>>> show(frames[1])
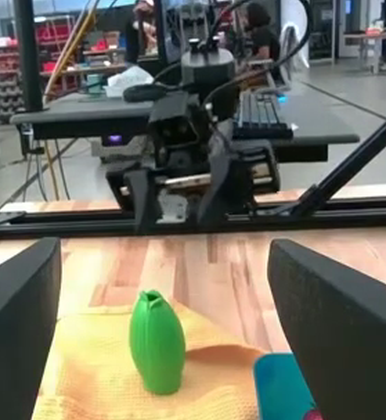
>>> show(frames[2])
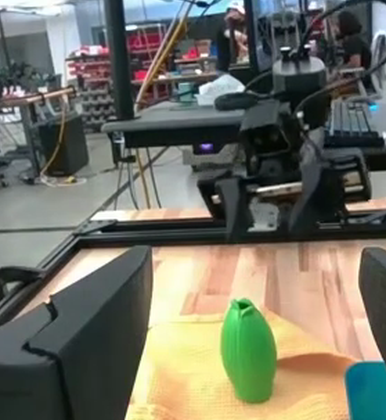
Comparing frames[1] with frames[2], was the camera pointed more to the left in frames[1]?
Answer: no
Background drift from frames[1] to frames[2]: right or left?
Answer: right
